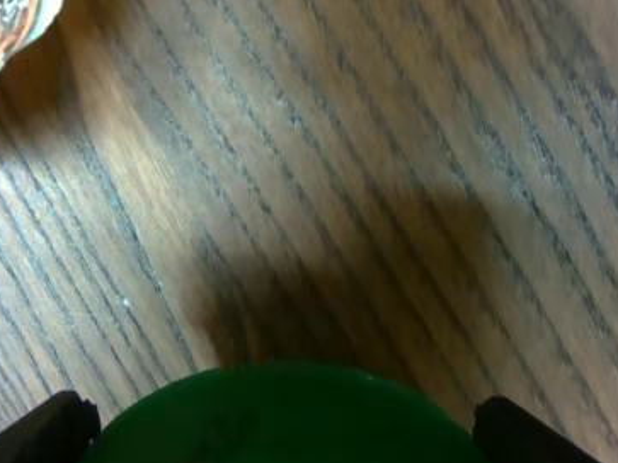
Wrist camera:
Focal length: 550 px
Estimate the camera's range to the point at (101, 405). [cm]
12.8
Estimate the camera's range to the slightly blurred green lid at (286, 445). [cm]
8.2
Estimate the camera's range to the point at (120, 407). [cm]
12.8
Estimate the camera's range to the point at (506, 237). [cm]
10.9
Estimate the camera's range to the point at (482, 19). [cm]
9.7
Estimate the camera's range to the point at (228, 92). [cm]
10.5
